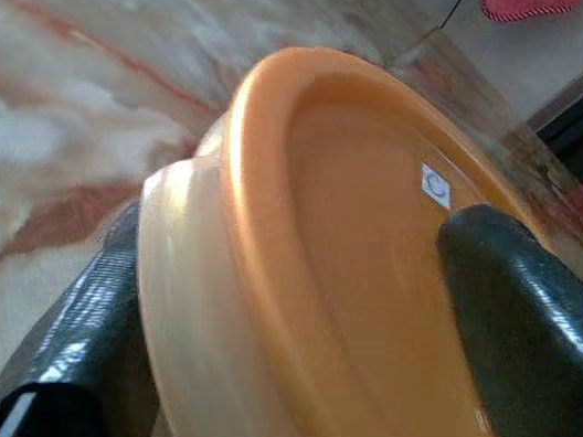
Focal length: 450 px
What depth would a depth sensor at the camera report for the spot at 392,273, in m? 0.098 meters
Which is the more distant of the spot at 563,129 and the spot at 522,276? The spot at 563,129
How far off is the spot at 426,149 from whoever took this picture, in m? 0.138 meters
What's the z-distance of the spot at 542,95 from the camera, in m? 0.779 meters
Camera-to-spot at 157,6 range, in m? 0.219 meters
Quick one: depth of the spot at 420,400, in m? 0.078 meters
